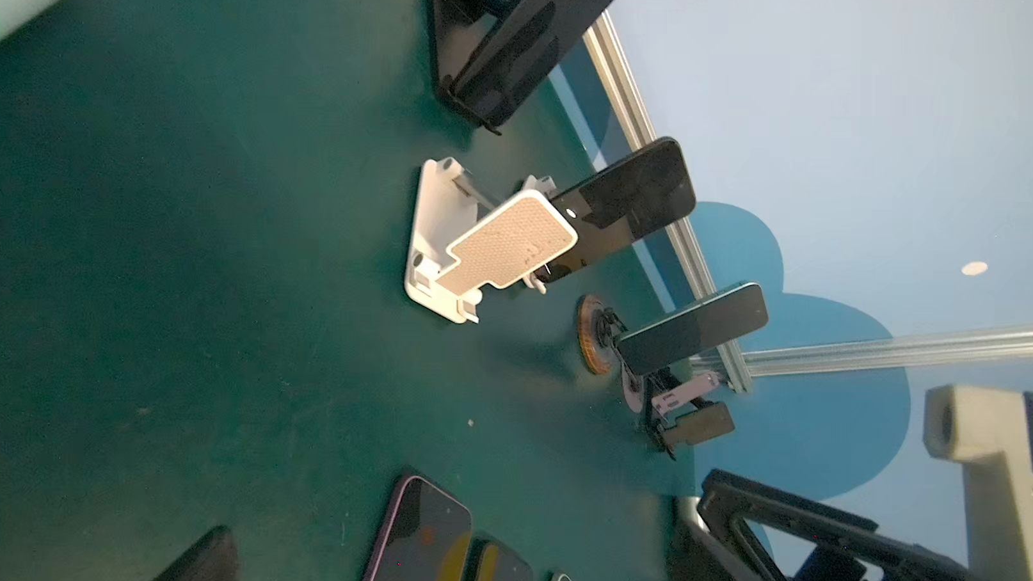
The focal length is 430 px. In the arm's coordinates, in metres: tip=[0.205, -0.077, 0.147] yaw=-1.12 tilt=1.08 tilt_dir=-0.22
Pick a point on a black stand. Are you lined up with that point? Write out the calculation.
Black stand: at (447, 22)
Spot straight below the gripper: (196, 494)
Offset right in the image ≈ 0.141 m
Offset up in the image ≈ 0.340 m
Image right, in the arm's axes = (cos(yaw), sin(yaw)) = (cos(-1.12), sin(-1.12)) = (0.436, -0.900)
Image up, in the arm's axes = (-sin(yaw), cos(yaw)) = (0.900, 0.436)
Move = offset right × image right + offset up × image up = 0.141 × (0.436, -0.900) + 0.340 × (0.900, 0.436) = (0.367, 0.021) m
Goal = tip + move = (0.205, -0.077) + (0.367, 0.021) = (0.572, -0.056) m
Length of the move = √(0.367² + 0.021²) = 0.368 m
Lined up (within 0.02 m)? 0.368 ≥ 0.02, so no
